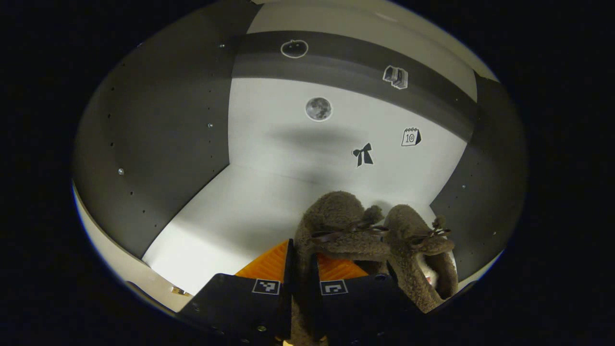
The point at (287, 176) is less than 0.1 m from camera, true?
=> nope
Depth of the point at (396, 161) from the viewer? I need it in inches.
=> 10.2 in
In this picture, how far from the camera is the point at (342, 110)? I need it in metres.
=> 0.219 m
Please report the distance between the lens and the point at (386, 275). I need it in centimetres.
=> 6.0 cm
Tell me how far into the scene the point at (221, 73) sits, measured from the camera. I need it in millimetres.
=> 167 mm
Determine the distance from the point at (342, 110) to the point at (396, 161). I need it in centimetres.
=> 14.8 cm
